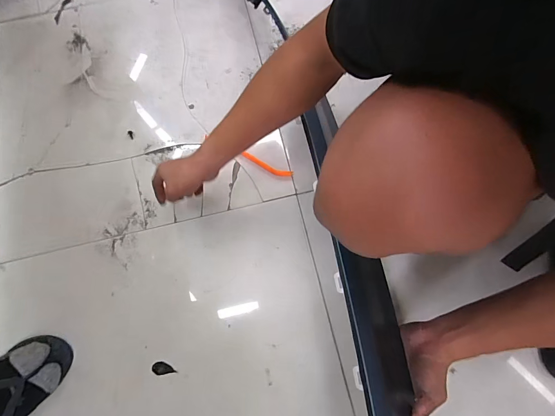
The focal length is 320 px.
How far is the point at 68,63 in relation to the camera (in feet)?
2.48

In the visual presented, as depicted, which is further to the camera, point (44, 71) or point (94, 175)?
point (44, 71)

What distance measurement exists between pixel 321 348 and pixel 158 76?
0.67 metres

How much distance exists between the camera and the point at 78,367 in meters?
0.56

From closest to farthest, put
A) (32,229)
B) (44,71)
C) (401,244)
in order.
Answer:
1. (401,244)
2. (32,229)
3. (44,71)

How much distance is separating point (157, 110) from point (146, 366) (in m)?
0.51

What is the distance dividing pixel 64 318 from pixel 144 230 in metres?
0.21

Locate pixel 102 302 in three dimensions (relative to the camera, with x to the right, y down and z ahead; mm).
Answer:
(-325, 176, 598)

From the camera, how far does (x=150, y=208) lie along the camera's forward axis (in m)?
0.65

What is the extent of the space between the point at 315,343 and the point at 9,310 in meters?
0.57

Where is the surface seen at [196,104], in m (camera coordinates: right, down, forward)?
(-0.178, -0.227, 0.705)

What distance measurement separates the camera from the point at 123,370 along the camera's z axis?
563 mm

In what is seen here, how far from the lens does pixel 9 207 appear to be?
2.159ft

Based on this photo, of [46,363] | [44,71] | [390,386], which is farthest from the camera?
[44,71]

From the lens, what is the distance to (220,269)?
601 mm

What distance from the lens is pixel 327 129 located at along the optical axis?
555mm

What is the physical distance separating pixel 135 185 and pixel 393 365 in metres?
0.57

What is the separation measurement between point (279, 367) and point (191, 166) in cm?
37.4

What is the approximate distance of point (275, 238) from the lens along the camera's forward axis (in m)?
0.62

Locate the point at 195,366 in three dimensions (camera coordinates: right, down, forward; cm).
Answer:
(-14.4, 27.8, 56.4)

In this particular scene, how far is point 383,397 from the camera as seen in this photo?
46.5 centimetres

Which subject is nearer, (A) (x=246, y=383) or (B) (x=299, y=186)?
(A) (x=246, y=383)
